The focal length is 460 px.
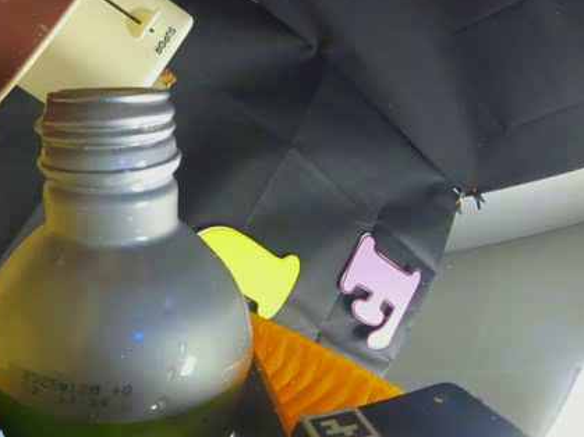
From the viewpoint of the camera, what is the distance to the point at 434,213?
54.46 inches

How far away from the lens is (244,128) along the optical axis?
2.889 ft

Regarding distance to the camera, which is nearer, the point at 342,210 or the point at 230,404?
the point at 230,404

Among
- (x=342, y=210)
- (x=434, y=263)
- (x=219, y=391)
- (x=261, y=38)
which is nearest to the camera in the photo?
(x=219, y=391)

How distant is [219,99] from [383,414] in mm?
830

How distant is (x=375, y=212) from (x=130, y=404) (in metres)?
1.107

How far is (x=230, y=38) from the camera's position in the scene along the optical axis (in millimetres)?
875

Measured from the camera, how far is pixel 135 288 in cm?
8.5

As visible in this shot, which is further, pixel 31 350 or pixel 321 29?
pixel 321 29

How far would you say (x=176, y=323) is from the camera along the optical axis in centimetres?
8.7

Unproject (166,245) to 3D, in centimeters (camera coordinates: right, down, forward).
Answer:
(-2.6, 0.7, 9.3)

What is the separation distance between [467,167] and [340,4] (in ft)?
2.379

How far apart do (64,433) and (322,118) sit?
1.009 m

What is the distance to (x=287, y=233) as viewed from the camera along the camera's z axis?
0.948 m

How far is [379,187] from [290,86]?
0.387m

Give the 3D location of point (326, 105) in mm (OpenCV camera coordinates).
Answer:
(91, -295, 1050)

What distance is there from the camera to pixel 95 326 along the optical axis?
0.262 ft

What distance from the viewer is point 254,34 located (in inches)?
36.16

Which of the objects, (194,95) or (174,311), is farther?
(194,95)

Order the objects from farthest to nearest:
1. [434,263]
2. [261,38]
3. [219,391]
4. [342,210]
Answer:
1. [434,263]
2. [342,210]
3. [261,38]
4. [219,391]

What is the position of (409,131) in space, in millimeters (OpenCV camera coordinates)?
(345, -258, 1262)

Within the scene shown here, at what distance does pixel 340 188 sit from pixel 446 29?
482 mm

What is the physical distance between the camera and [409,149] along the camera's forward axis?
1.287 meters
